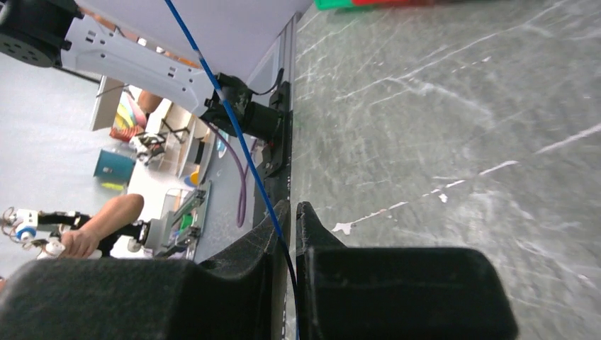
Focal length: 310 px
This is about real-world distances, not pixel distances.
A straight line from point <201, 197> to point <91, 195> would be ninety inches long.
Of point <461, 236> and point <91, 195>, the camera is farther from point <91, 195>.
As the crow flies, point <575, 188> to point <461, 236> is three inches.
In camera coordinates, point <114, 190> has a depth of one hundred seven inches.
